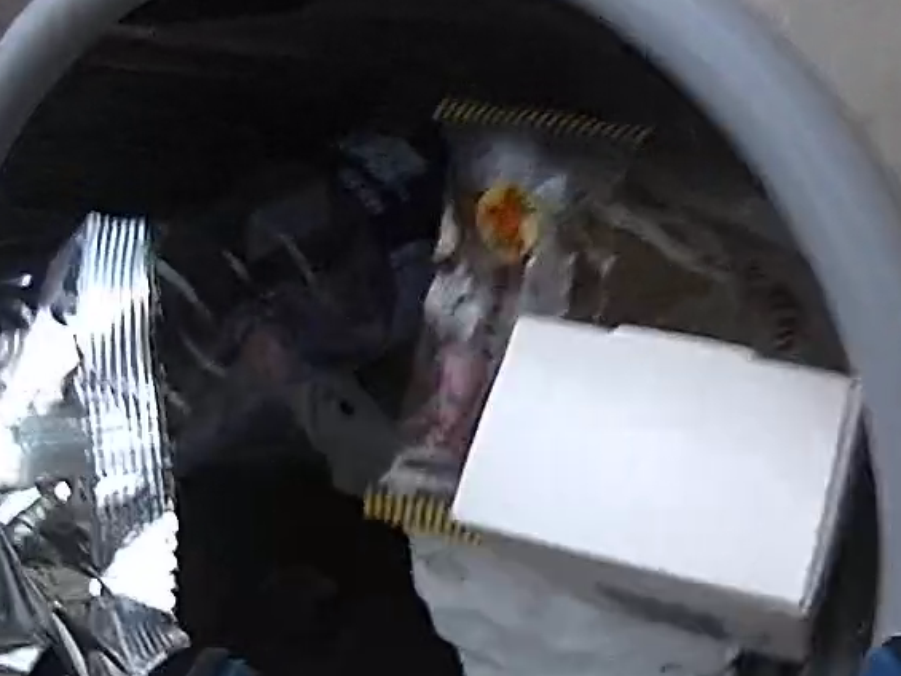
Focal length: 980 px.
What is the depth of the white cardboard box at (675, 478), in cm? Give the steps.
Physical size: about 6.4 cm
Edges: (478, 424), (839, 524)
Size in pixels = sqrt((839 - 478)^2 + (524 - 424)^2) = 375 px
Distance from the camera = focal length * physical size / size in pixels = 980 * 6.4 / 375 = 16.7 cm
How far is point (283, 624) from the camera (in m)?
0.245
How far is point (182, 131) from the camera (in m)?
0.208
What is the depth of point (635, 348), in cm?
16.9
